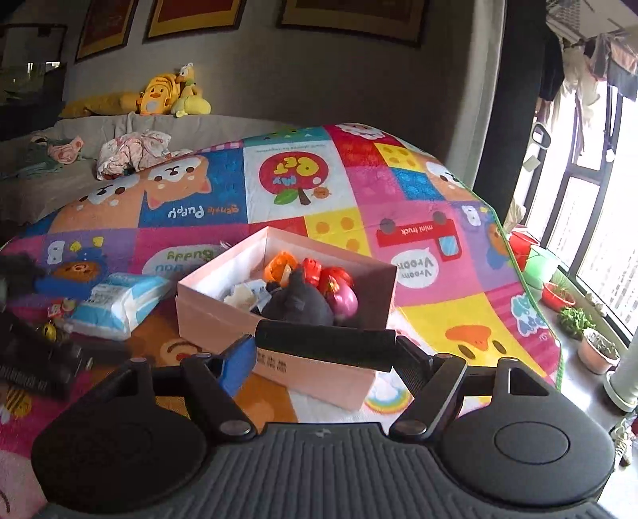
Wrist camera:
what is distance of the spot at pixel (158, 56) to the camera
Maybe 1.216 metres.
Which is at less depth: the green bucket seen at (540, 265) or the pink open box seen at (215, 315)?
The pink open box sits closer.
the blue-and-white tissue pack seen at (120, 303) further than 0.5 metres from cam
No.
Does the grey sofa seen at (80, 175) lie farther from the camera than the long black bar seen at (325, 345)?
Yes.
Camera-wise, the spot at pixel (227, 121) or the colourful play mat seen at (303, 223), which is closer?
The colourful play mat seen at (303, 223) sits closer.
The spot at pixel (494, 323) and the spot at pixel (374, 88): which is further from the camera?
The spot at pixel (374, 88), I'd say.
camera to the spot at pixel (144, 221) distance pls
It's about 0.435 metres away.
